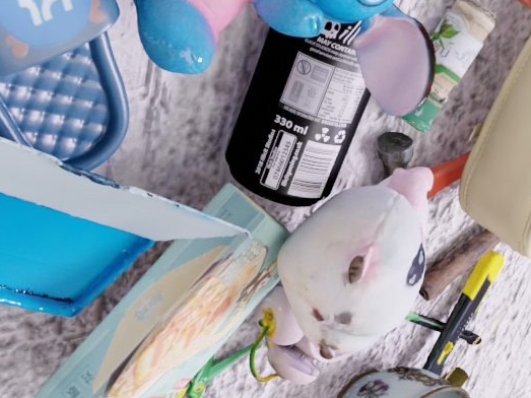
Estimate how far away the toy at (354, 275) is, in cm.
69.8
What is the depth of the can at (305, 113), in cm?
64.1
